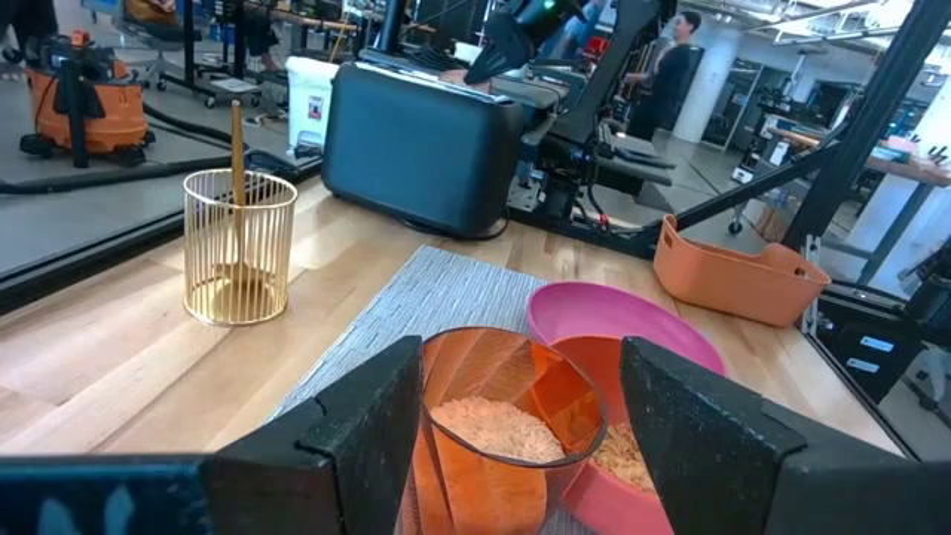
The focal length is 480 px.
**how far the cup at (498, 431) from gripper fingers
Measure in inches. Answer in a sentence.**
The straight-line distance between the gripper tips and the cup at (498, 431) is 5.5 in.

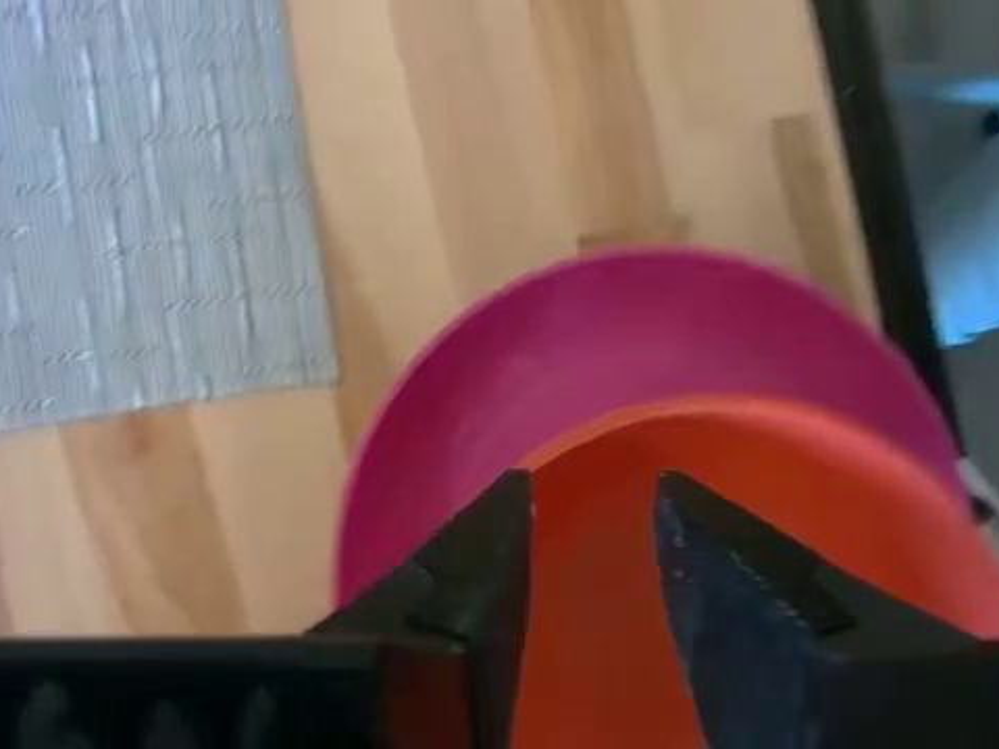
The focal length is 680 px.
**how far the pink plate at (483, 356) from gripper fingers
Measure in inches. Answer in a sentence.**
The straight-line distance between the gripper tips and the pink plate at (483, 356) is 4.2 in.

